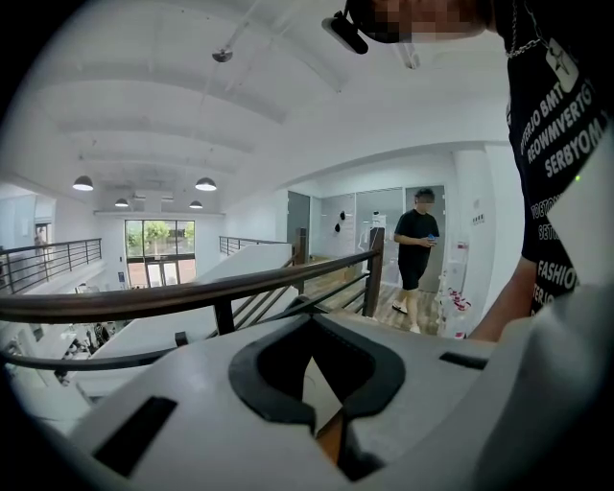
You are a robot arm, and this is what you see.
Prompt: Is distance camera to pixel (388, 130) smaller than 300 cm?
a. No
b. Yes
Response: b.

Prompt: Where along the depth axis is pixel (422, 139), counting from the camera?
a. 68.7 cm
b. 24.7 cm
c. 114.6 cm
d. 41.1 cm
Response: c.

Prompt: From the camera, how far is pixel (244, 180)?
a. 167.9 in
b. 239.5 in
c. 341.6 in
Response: a.

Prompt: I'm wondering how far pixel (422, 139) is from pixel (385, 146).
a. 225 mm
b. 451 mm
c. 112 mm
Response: b.

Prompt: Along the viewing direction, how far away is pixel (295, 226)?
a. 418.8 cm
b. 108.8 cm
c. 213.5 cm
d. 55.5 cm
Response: a.

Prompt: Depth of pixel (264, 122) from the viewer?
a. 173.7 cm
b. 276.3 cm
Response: b.

